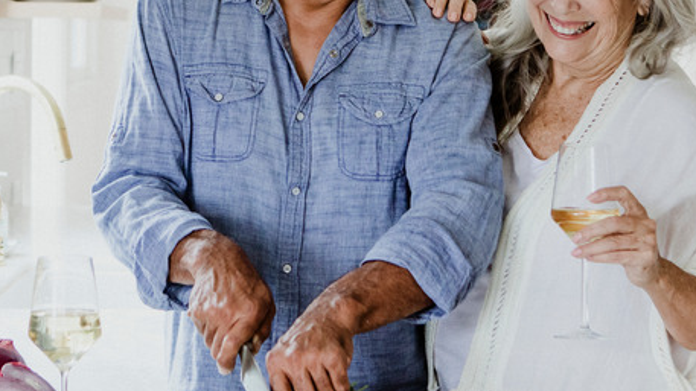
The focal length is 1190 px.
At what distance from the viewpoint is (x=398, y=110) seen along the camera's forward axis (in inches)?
72.2

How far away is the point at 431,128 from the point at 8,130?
239 centimetres

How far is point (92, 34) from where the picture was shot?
6.04 meters

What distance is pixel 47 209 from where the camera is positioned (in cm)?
427

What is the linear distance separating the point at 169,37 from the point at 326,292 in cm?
54

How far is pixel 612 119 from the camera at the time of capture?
5.90 feet

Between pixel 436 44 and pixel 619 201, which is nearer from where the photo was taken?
pixel 619 201

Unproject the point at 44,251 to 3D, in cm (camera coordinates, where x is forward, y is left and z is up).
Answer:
(343, 86, -16)

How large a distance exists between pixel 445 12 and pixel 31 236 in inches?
81.8

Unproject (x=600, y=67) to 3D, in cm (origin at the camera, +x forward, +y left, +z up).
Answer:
(185, -40, 20)

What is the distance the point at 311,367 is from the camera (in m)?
1.43

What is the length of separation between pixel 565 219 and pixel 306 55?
1.81ft

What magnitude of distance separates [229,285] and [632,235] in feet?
1.74

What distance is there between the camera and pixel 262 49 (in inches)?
73.3

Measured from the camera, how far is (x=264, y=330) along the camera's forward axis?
60.0 inches

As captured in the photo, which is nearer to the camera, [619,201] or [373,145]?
[619,201]

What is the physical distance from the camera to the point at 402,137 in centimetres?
183

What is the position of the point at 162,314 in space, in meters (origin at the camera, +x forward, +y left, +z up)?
(2.66, 0.41, -0.26)

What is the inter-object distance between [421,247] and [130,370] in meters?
0.82

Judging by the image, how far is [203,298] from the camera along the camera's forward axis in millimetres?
1530
